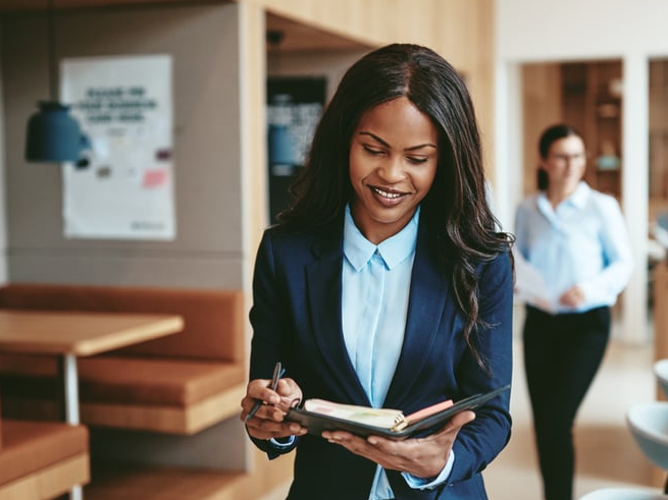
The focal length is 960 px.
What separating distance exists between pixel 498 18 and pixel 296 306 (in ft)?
25.7

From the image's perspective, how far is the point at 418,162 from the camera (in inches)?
66.2

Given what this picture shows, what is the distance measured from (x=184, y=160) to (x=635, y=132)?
5.38 metres

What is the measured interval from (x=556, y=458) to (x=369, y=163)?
101 inches

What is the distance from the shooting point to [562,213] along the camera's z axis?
4053 mm

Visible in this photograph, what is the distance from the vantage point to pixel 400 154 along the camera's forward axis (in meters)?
1.66

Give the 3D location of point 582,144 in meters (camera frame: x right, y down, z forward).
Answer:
(1.06, -0.45, 4.04)

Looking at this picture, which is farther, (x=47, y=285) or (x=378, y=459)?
(x=47, y=285)

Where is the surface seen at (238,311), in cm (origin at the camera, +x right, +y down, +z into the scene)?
(-46, 29, 465)

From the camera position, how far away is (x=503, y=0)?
9.03 metres

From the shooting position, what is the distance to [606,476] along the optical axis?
493 centimetres

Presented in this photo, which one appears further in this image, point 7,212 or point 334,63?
point 334,63

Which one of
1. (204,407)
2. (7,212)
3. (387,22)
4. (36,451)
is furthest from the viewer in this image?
(387,22)

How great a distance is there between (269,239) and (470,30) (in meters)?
6.97

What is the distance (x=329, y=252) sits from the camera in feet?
5.88

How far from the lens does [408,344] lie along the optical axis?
1.70 metres

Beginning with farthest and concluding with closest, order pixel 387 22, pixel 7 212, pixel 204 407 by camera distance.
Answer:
pixel 387 22, pixel 7 212, pixel 204 407

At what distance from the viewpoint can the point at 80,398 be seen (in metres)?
4.48

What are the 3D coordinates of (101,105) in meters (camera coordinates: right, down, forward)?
(-1.18, -0.74, 4.95)

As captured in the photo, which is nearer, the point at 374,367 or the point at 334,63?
the point at 374,367

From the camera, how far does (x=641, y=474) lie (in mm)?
4942

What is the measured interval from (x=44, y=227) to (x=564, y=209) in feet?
9.14

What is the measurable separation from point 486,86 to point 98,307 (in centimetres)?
522
